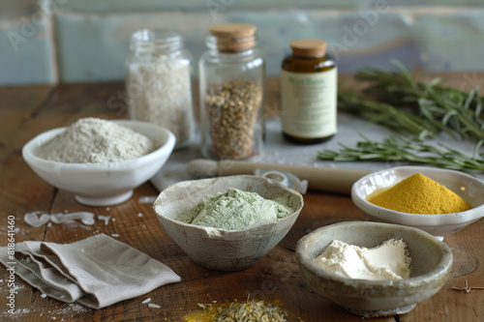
Query: In the real world, how wide is the tall glass jar located at (231,94)?
(A) 3.8 inches (B) 1.7 inches (C) 2.6 inches
Result: C
Query: Depth estimate for the amber glass bottle, please.
(A) 34.5 inches (B) 51.9 inches
Result: A
Query: Give me the longest visible dimension of the tall glass jar located at (231,94).
(A) 5.4 inches (B) 2.9 inches
Result: A
Query: The amber glass bottle width?
(A) 4.4 inches (B) 2.3 inches
Result: B
Query: Roughly how long would you say the white ceramic bowl located at (385,289) is?
(A) 12.1 inches (B) 4.3 inches (C) 2.5 inches (D) 7.2 inches
Result: B
Query: Please tell me how long the ceramic bowl with green powder located at (228,218) is.
(A) 4.3 inches (B) 1.6 inches (C) 2.6 inches (D) 7.1 inches
Result: A
Query: Length of the amber glass bottle (longest side)?
(A) 18.5 inches (B) 8.9 inches (C) 4.2 inches (D) 2.0 inches
Result: C
Query: How far off is the white ceramic bowl located at (385,289) from the amber glass bottle located at (309,93)?
(A) 6.3 inches (B) 26.8 inches (C) 55.1 inches (D) 13.0 inches
Result: D
